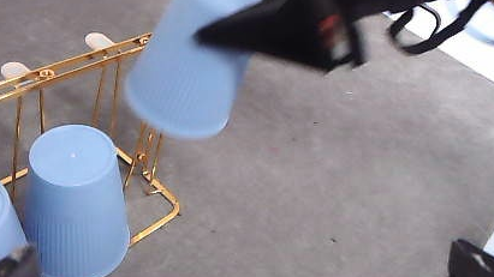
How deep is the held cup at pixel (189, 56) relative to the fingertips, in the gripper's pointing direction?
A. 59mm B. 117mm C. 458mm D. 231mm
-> D
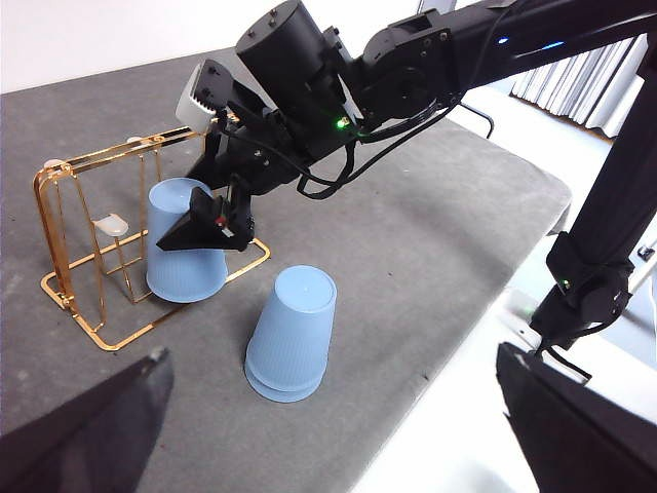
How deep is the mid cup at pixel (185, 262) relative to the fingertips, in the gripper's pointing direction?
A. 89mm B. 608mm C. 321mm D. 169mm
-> C
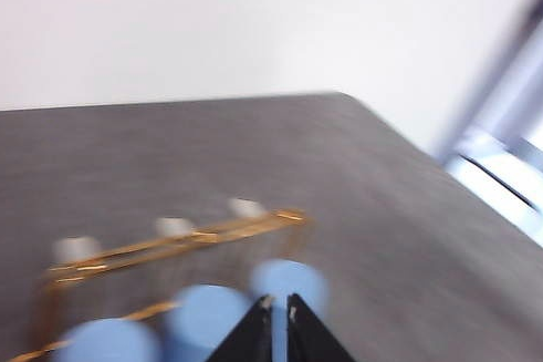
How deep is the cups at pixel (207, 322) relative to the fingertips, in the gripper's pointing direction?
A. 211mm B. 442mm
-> A
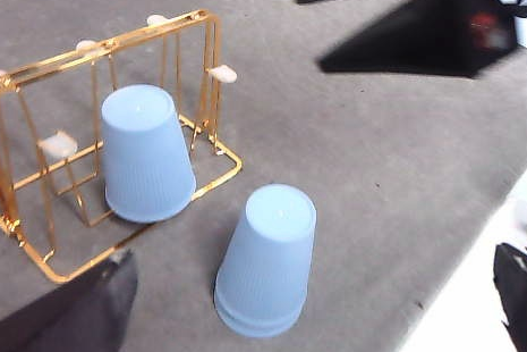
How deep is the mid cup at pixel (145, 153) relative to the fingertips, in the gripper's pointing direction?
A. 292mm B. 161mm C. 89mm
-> A
